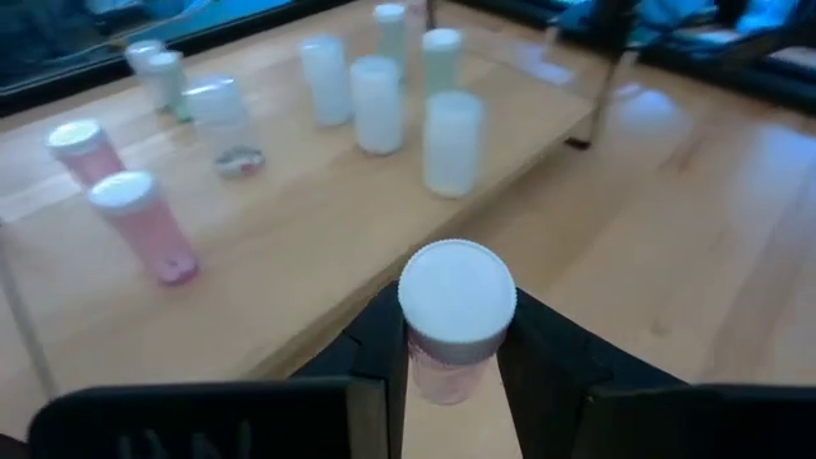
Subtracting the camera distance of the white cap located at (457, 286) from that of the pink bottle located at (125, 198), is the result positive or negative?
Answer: positive
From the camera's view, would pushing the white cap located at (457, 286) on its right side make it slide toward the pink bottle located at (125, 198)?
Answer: yes
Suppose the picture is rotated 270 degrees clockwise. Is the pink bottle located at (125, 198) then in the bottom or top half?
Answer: bottom
